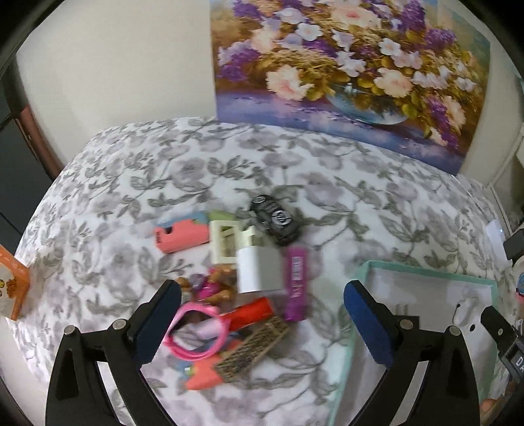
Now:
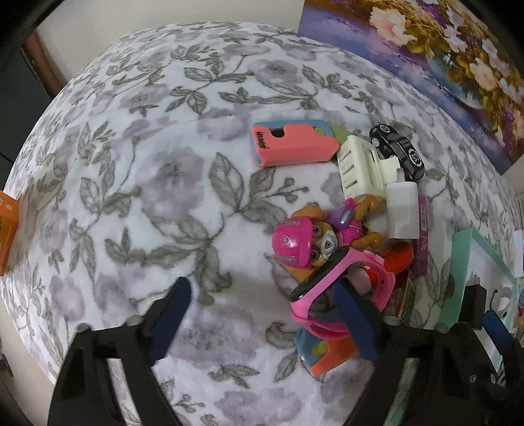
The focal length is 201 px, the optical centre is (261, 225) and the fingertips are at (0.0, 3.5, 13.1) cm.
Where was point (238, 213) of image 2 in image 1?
[151, 284]
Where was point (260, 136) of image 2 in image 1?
[158, 234]
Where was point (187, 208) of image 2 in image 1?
[126, 282]
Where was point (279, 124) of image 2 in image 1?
[171, 223]
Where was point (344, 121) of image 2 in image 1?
[225, 205]
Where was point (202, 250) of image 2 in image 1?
[133, 306]
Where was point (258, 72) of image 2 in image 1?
[175, 175]
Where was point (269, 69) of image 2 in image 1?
[183, 170]
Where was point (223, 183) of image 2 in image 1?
[144, 266]
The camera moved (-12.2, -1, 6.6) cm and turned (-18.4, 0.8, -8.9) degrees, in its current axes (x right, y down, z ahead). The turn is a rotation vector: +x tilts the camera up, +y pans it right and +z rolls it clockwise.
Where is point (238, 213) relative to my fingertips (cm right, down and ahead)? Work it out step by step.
Match in image 1: (151, 284)
Lens distortion: too large to triangulate
Depth ≈ 14.8 cm
Right of the camera = (x - centre x) · depth / focal length = (238 - 261) · 14.8 / 201 = -1.7 cm
Down from the camera = (y - centre y) · depth / focal length = (213 - 225) · 14.8 / 201 = -0.9 cm
From the fingertips = (right, down, depth) - fingertips = (-1.7, -0.9, 14.8) - (0.0, 3.5, 13.1) = (-1.7, -4.4, 1.7) cm
Is that point where the fingertips would close? no
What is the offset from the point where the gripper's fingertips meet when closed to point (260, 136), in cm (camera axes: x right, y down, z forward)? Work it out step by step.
Match in image 1: (158, 234)
Lens distortion: too large to triangulate
Depth ≈ 14.3 cm
Right of the camera ≈ -0.1 cm
Down from the camera ≈ -6.8 cm
From the fingertips = (right, down, depth) - fingertips = (-0.1, -6.8, 14.3) - (0.0, 3.5, 13.1) = (-0.1, -10.3, 1.2) cm
Is that point where the fingertips would close? no
